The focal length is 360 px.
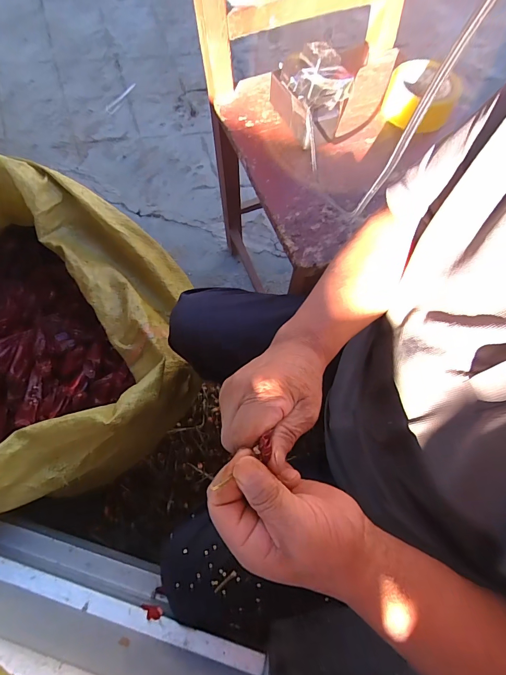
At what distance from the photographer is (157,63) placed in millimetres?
1462

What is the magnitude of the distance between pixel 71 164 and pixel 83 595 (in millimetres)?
1206

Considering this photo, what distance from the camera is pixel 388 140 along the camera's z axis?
0.578 m

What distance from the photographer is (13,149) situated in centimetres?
115.7

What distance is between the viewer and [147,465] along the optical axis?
2.829 feet

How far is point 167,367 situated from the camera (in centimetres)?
64.0

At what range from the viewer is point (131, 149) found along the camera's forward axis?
1.229 m

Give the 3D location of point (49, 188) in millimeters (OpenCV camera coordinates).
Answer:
(-344, -252, 607)

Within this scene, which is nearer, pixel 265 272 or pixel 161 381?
pixel 161 381

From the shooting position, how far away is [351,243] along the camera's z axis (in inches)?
14.48

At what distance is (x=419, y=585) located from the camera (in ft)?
0.813

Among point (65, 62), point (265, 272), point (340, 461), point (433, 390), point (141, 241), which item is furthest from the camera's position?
point (65, 62)

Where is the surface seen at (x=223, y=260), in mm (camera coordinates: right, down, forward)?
(-91, -232, 1083)

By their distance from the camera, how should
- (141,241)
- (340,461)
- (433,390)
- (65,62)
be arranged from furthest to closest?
1. (65,62)
2. (141,241)
3. (340,461)
4. (433,390)

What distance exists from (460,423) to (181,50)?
70.82 inches

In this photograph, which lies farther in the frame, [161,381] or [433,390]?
[161,381]

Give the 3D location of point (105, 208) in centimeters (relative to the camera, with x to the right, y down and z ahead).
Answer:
(-26.7, -23.4, 64.9)

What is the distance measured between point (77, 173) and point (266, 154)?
2.899ft

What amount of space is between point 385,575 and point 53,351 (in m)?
0.643

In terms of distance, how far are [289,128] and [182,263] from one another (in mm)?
573

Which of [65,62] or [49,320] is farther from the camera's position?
[65,62]

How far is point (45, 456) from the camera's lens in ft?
1.688

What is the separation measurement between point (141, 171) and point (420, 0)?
945 mm
